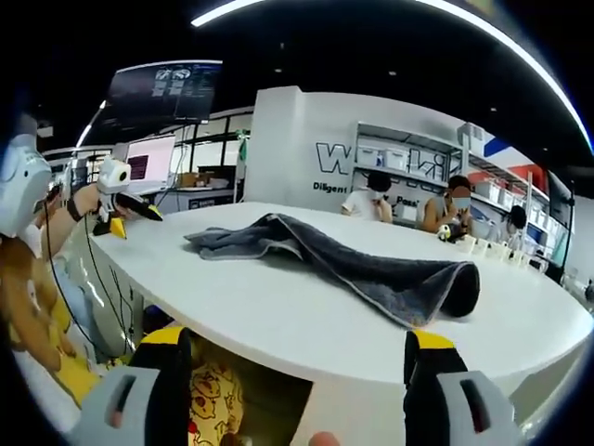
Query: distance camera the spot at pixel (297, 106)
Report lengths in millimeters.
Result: The spot at pixel (297, 106) sits about 2721 millimeters away.
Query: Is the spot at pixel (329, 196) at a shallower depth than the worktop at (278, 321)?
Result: No.
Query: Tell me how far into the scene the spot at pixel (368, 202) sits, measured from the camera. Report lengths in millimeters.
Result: I'd say 1881 millimeters.
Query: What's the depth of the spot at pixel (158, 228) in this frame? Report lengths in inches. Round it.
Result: The spot at pixel (158, 228) sits about 23 inches away.
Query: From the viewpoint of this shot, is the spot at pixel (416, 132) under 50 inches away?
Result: No.
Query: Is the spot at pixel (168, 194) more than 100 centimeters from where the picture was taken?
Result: Yes.
